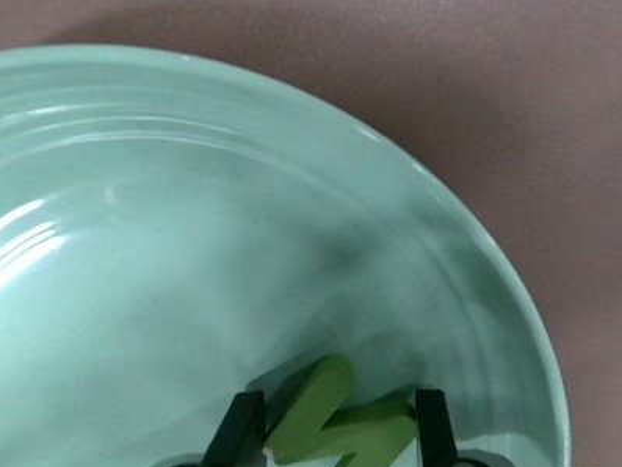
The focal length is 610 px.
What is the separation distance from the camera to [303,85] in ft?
0.453

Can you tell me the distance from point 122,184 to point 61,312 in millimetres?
38

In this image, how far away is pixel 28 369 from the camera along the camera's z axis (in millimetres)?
164

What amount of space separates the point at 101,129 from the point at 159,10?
0.029 m

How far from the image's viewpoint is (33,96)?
0.129m

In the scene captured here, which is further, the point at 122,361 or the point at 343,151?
the point at 122,361

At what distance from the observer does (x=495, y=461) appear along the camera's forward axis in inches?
5.81

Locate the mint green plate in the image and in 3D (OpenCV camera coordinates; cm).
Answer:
(108,293), at (-4.9, 1.5, 15.5)

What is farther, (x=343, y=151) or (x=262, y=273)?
(x=262, y=273)

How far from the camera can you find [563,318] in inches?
5.90

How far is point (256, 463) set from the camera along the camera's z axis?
15.1cm

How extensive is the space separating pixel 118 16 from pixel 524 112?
3.70 inches

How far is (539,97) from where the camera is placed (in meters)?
0.133

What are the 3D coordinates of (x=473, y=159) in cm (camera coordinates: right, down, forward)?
(3.8, -1.8, 13.9)

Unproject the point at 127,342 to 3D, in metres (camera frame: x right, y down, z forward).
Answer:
(-0.045, 0.027, 0.159)

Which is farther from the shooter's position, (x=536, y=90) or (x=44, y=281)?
(x=44, y=281)

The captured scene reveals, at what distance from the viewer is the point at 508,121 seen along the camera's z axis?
135mm

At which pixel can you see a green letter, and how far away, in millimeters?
(351, 433), 150 millimeters

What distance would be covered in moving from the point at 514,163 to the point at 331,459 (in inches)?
3.58
